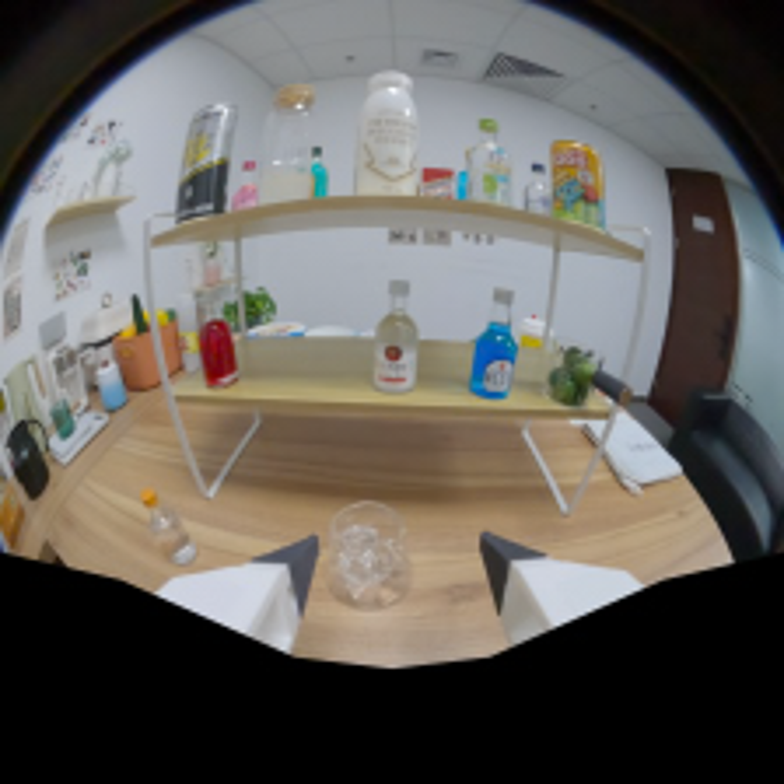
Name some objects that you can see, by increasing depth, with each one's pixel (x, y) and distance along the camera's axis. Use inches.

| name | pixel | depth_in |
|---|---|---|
| yellow beverage can | [575, 169] | 6.7 |
| clear glass cup | [369, 565] | 8.8 |
| clear liquor bottle | [397, 337] | 10.0 |
| blue liquid bottle | [495, 355] | 10.0 |
| red liquid bottle | [218, 358] | 10.6 |
| clear liquor bottle | [537, 197] | 10.7 |
| blue liquid bottle | [320, 180] | 11.2 |
| two-tier wooden shelf | [323, 376] | 12.4 |
| white notebook | [631, 453] | 16.2 |
| green potted plant | [260, 306] | 53.1 |

